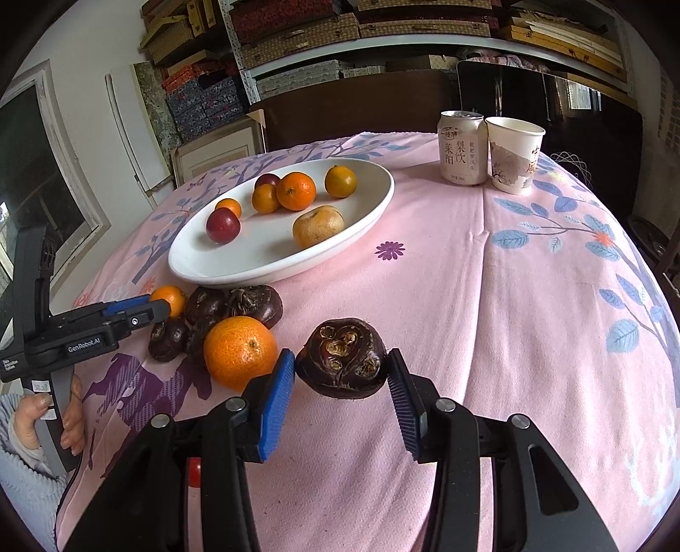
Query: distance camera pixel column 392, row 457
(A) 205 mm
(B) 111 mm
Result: (B) 111 mm
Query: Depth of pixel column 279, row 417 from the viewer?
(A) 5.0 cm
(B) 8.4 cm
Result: (B) 8.4 cm
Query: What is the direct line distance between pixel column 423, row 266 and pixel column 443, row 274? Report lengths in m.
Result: 0.018 m
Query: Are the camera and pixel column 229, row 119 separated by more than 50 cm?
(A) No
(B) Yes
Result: (B) Yes
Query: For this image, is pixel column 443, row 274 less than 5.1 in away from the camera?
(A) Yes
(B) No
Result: (B) No
